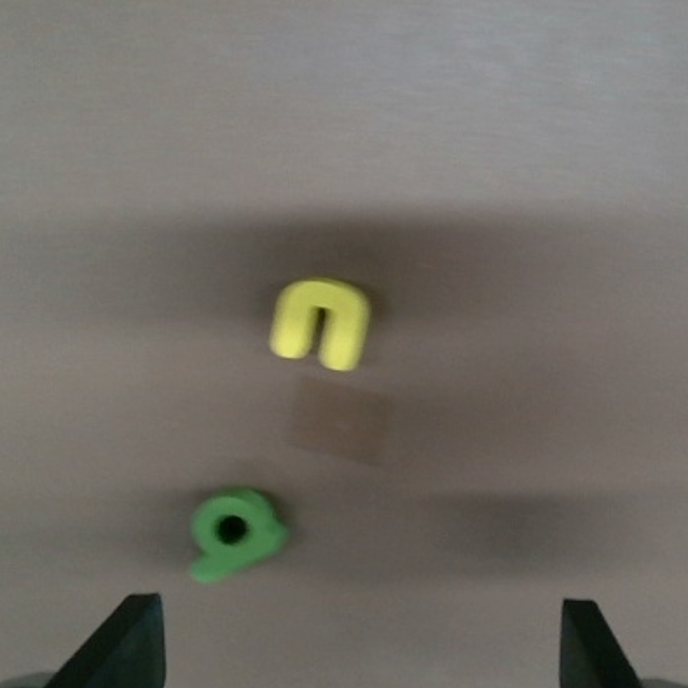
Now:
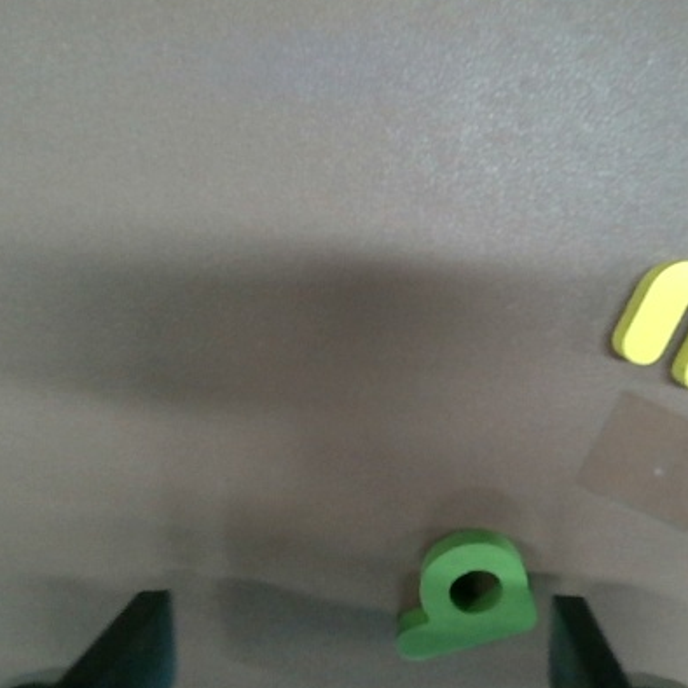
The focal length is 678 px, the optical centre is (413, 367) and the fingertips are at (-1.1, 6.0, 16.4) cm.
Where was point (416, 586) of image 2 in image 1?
[192, 533]
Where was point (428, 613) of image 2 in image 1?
[205, 549]
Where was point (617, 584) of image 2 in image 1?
[339, 509]
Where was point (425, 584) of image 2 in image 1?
[196, 530]
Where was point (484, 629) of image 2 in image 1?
[245, 555]
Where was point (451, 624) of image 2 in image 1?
[222, 554]
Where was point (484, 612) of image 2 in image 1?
[241, 543]
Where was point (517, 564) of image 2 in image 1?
[258, 507]
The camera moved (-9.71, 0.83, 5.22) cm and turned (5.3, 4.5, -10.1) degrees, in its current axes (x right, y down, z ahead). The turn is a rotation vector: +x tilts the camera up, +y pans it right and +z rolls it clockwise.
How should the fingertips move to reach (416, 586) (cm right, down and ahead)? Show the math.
In image 1: (192, 533)
Lens distortion: small
Corrected for the turn = (192, 533) rotated by (-5.3, -4.5, 10.1) degrees = (92, 558)
Parallax in x = 92 - 416 = -324 px
Pixels from centre = 92 - 413 = -321 px
Depth = (focal length * move right - pixels from centre * move ahead) / parallax = (678 * (-9.71) - (-321) * 5.22) / (-324) = (-6583.38 - (-1675.62)) / (-324) = -4907.76 / (-324) = 15.1 cm
Right of the camera = (x - centre x) * depth / focal length = (416 - 413) * 15.1 / 678 = 0.1 cm
Down from the camera = (y - centre y) * depth / focal length = (586 - 367) * 15.1 / 678 = 4.9 cm
From the fingertips = (right, down, depth) - fingertips = (0.1, 4.9, 15.1) - (-1.1, 6.0, 16.4) = (1.2, -1.1, -1.3) cm
Would the fingertips close on that exact spot? maybe
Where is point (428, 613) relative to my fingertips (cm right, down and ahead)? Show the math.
In image 1: (205, 549)
Lens distortion: small
Corrected for the turn = (205, 549) rotated by (-5.3, -4.5, 10.1) degrees = (102, 577)
Parallax in x = 102 - 428 = -326 px
Pixels from centre = 102 - 413 = -311 px
Depth = (focal length * move right - pixels from centre * move ahead) / parallax = (678 * (-9.71) - (-311) * 5.22) / (-326) = (-6583.38 - (-1623.42)) / (-326) = -4959.96 / (-326) = 15.2 cm
Right of the camera = (x - centre x) * depth / focal length = (428 - 413) * 15.2 / 678 = 0.3 cm
Down from the camera = (y - centre y) * depth / focal length = (613 - 367) * 15.2 / 678 = 5.5 cm
From the fingertips = (right, down, depth) - fingertips = (0.3, 5.5, 15.2) - (-1.1, 6.0, 16.4) = (1.4, -0.5, -1.2) cm
Would the fingertips close on that exact spot? yes
